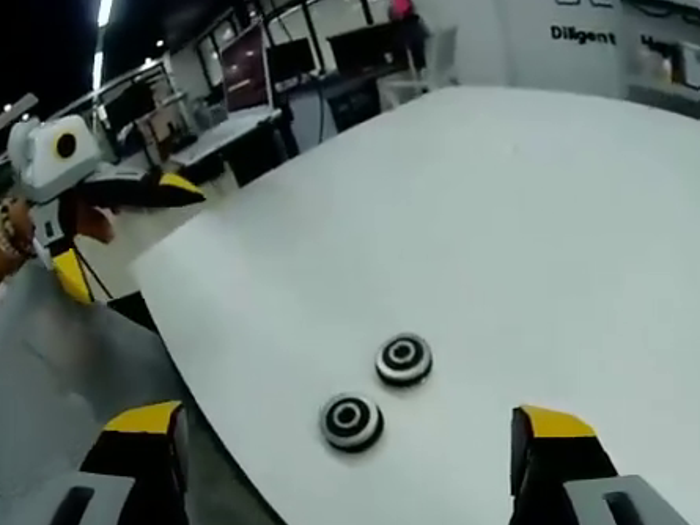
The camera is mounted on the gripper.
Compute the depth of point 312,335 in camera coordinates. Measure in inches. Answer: 12.1 inches
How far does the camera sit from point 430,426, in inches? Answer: 8.2 inches
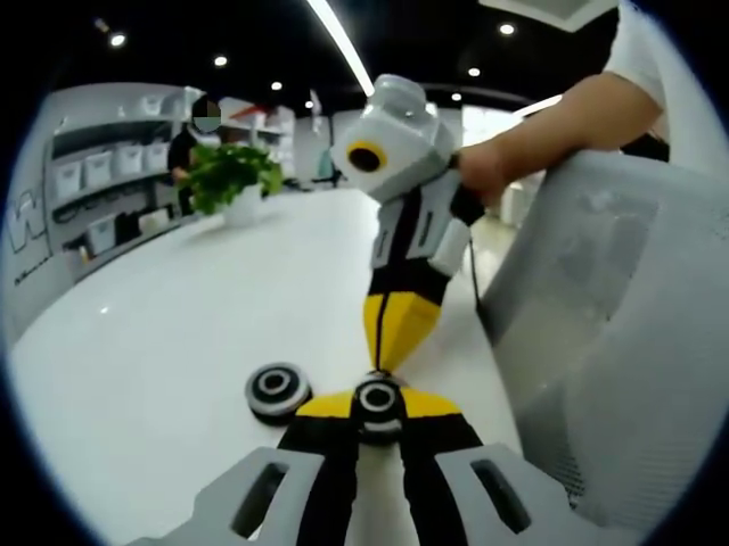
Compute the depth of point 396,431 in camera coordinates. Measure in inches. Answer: 4.3 inches
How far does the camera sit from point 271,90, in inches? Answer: 125.5 inches
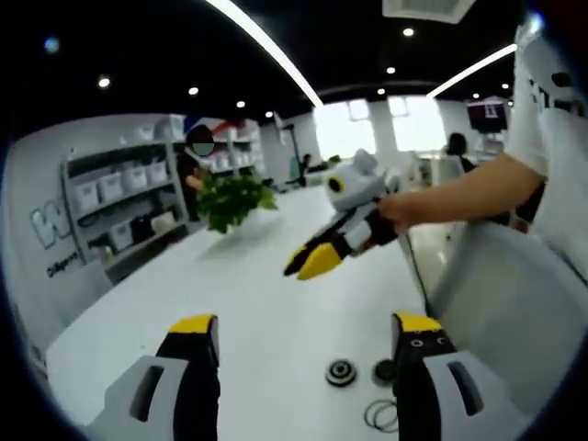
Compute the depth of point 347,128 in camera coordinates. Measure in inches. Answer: 181.0 inches
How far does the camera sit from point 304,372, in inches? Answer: 9.3 inches
